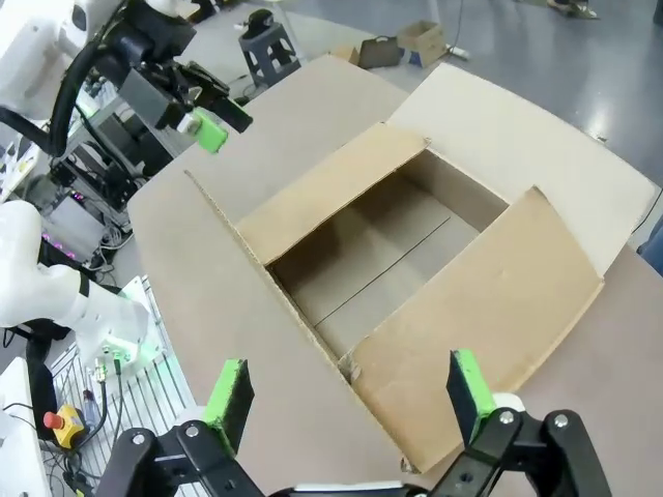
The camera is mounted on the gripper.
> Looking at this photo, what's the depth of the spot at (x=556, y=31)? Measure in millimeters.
approx. 1787 mm
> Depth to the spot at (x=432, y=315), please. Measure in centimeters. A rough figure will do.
approx. 28 cm
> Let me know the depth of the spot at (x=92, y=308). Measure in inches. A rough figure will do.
approx. 24 in
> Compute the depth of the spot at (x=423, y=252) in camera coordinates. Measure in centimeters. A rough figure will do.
approx. 48 cm
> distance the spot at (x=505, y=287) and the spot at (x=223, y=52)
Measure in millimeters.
approx. 3484 mm
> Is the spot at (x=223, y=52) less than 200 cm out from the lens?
nope
